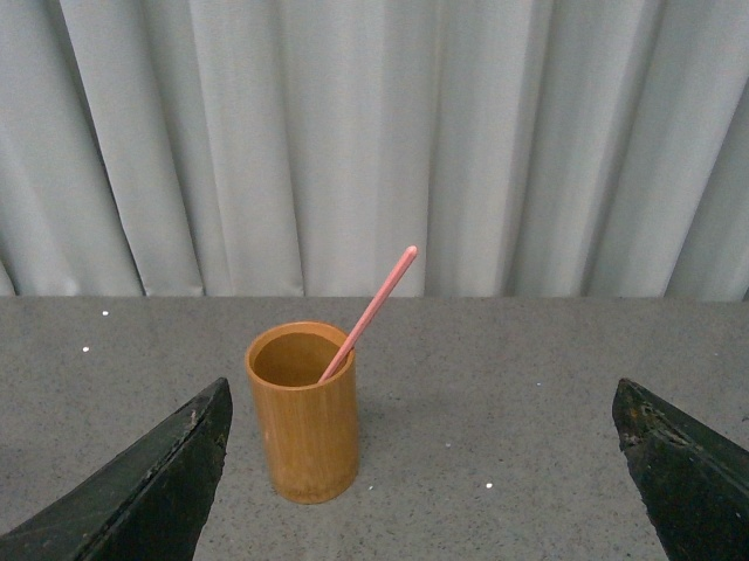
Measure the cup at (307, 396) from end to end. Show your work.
Physical size ≈ 14.7 cm
Opposite edges: (292, 323), (330, 498)
Apparent size = sqrt((330 - 292)^2 + (498 - 323)^2) = 179 px
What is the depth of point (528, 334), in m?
0.581
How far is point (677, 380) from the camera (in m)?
0.510
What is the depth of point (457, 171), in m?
0.590
